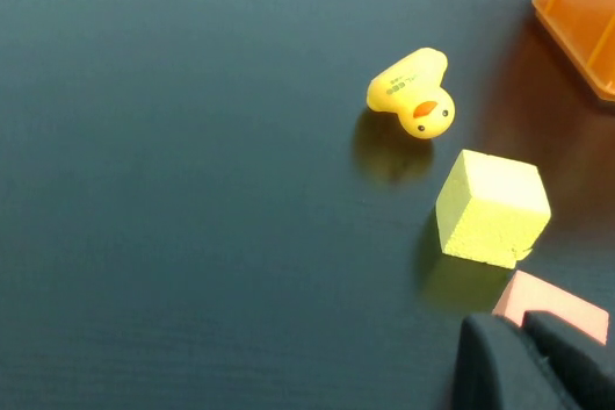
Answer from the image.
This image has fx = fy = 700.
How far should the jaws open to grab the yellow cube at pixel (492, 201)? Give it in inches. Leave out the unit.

2.1

